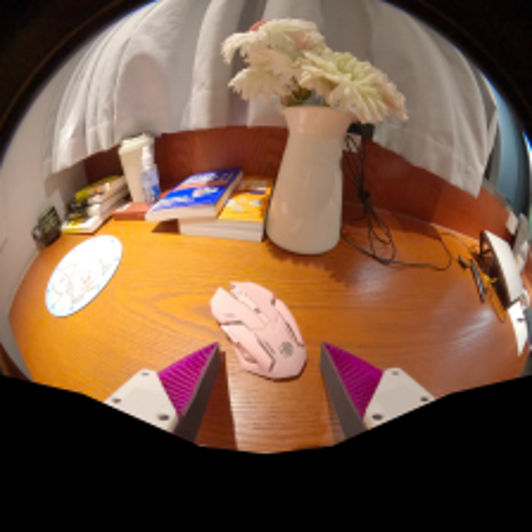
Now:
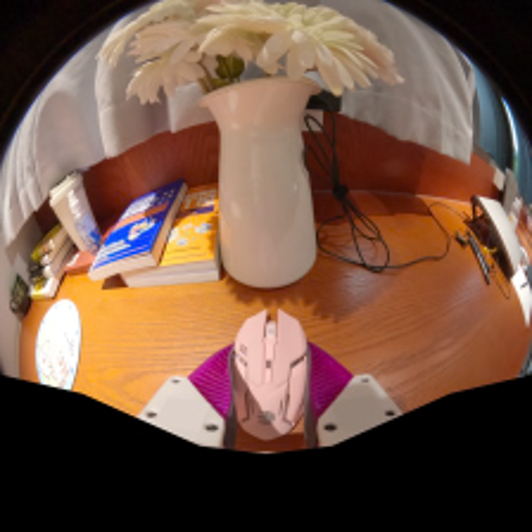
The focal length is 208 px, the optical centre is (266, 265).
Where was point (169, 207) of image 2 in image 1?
[230, 182]
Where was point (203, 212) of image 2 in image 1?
[255, 193]
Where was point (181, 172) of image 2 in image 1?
[241, 161]
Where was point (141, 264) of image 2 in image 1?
[201, 214]
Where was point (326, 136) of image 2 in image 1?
[359, 155]
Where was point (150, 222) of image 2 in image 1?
[213, 189]
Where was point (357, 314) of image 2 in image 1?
[363, 285]
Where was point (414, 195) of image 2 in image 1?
[428, 223]
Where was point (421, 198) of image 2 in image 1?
[434, 226]
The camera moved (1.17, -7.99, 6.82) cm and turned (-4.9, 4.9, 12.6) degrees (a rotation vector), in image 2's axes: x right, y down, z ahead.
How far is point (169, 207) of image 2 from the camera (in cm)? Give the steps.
Same point in image 1: (230, 182)
Lens distortion: too large to triangulate
Depth ≈ 29.3 cm
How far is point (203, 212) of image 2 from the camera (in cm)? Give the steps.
Same point in image 1: (255, 193)
Lens distortion: small
Without the rotation = (255, 193) rotated by (4.9, -4.9, -12.6) degrees = (218, 178)
Shift in y = 178 - 212 = -34 px
Pixels from centre = 178 - 265 = -87 px
Depth = (focal length * move down - pixels from centre * move ahead) / shift = (208 * (-7.99) - (-87) * 6.82) / (-34) = (-1661.92 - (-593.34)) / (-34) = -1068.58 / (-34) = 31.4 cm
